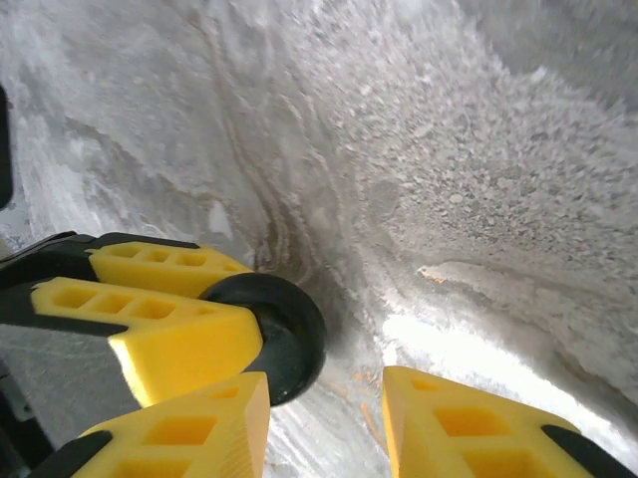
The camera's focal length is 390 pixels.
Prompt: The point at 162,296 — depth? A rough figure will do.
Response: 5 inches.

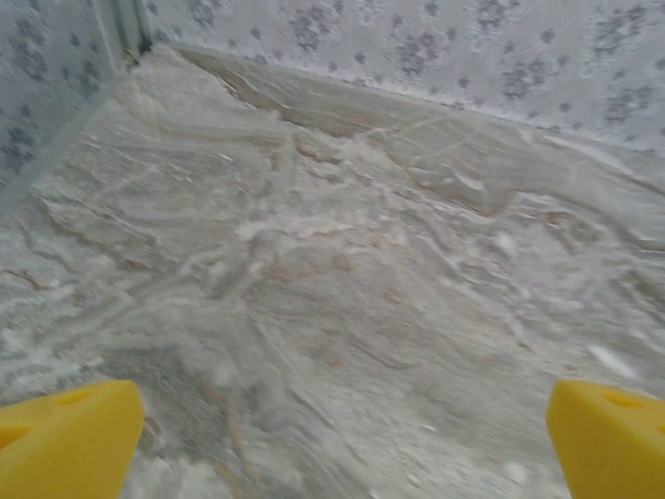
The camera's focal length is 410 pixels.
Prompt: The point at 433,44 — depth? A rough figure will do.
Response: 16 inches.

